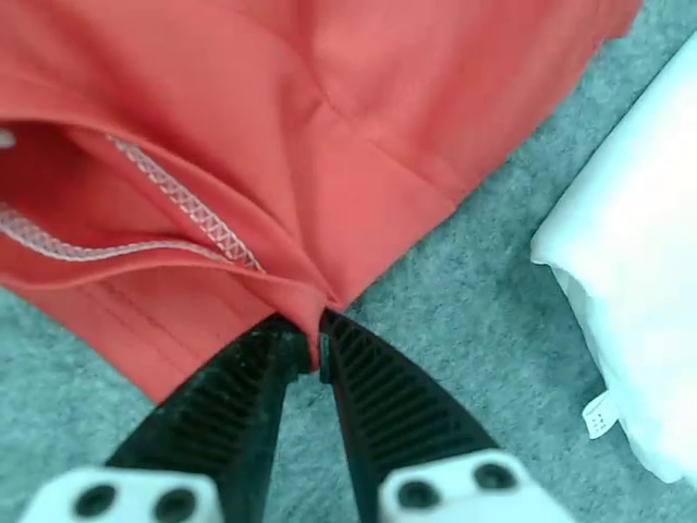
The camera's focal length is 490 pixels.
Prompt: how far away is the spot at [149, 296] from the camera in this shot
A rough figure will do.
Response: It's 14 cm away.

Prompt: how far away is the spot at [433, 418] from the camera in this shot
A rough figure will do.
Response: It's 9 cm away.

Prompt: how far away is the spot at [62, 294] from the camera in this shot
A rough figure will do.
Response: It's 13 cm away.

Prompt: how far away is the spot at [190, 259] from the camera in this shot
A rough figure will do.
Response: It's 13 cm away.

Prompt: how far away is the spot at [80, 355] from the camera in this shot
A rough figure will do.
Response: It's 14 cm away.

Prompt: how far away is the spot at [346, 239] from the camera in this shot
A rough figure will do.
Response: It's 15 cm away.

